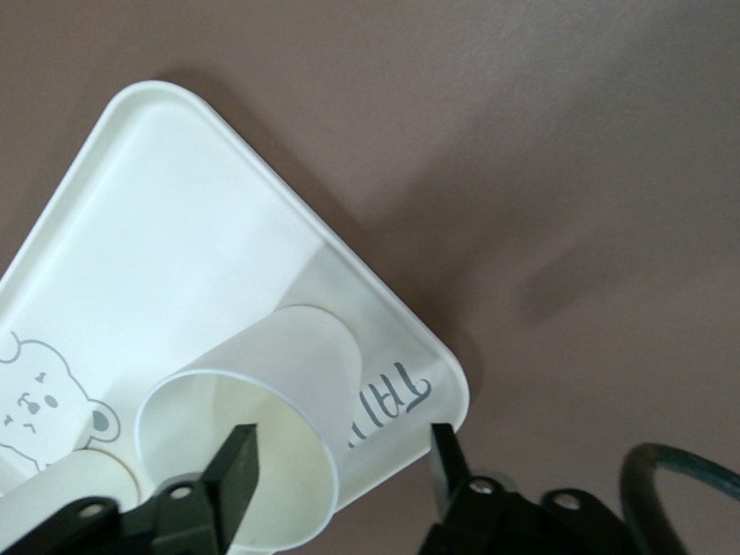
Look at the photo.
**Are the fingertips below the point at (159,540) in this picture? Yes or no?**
no

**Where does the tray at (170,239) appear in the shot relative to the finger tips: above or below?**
above

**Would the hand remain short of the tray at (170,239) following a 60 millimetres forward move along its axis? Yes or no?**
yes

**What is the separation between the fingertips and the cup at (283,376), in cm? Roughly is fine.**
4 centimetres

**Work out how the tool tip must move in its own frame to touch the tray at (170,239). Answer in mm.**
left 91 millimetres; up 72 millimetres; forward 73 millimetres

